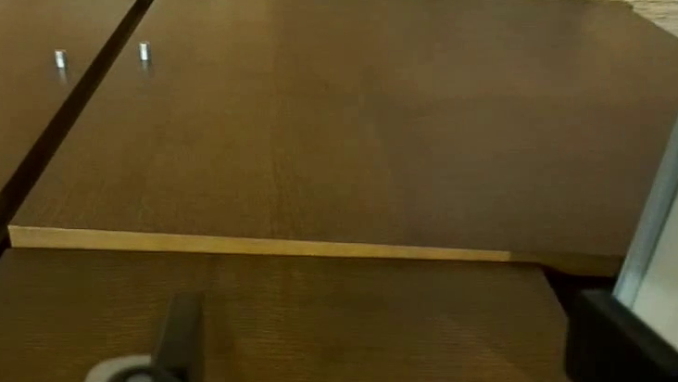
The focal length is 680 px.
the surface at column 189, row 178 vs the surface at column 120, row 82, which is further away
In terms of distance to the camera, between the surface at column 189, row 178 and the surface at column 120, row 82 the larger belongs to the surface at column 120, row 82.
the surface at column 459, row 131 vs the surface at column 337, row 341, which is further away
In terms of distance to the camera, between the surface at column 459, row 131 and the surface at column 337, row 341 the larger belongs to the surface at column 459, row 131.
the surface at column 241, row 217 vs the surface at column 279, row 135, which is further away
In terms of distance to the camera, between the surface at column 241, row 217 and the surface at column 279, row 135 the larger belongs to the surface at column 279, row 135.
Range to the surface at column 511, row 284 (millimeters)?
From where the picture was taken, the surface at column 511, row 284 is about 436 millimetres away.
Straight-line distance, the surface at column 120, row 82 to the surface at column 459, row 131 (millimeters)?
The surface at column 120, row 82 and the surface at column 459, row 131 sit about 333 millimetres from each other.
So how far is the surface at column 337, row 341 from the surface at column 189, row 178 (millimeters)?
In the real scene, the surface at column 337, row 341 and the surface at column 189, row 178 are separated by 193 millimetres, point to point.
